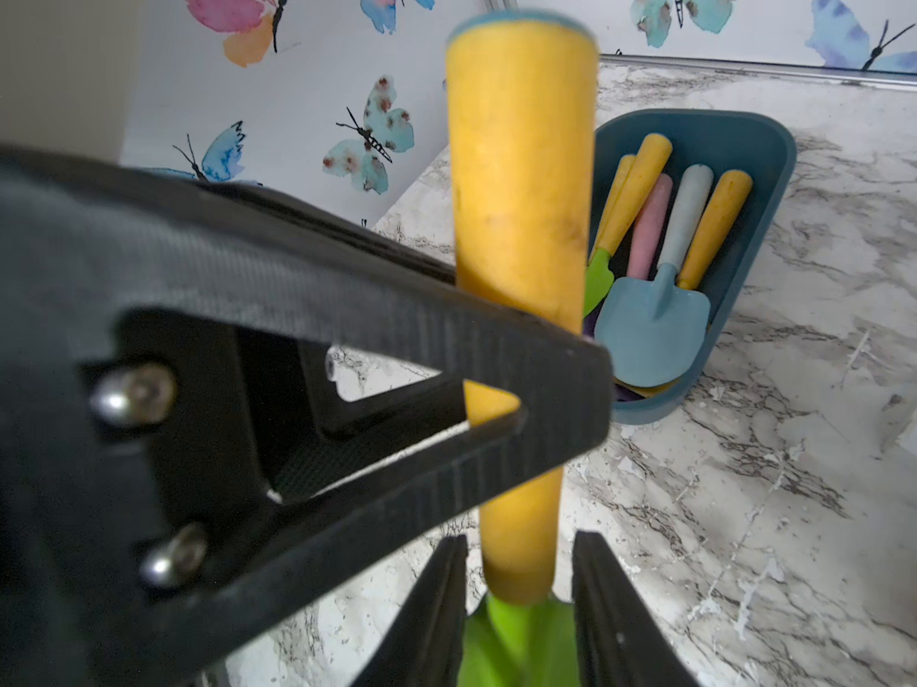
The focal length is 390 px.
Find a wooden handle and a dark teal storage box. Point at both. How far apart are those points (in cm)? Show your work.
Wooden handle: at (734, 183), depth ≈ 30.6 cm
Dark teal storage box: at (727, 140), depth ≈ 30.6 cm
Offset across the image ≈ 3.3 cm
Depth offset = 30.6 - 30.6 = 0.0 cm
Straight-line distance = √(offset across the image² + depth offset²) = √(3.3² + 0.0²) = 3.3 cm
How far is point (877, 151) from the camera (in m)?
0.310
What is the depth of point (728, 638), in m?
0.213
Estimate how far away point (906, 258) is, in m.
0.267
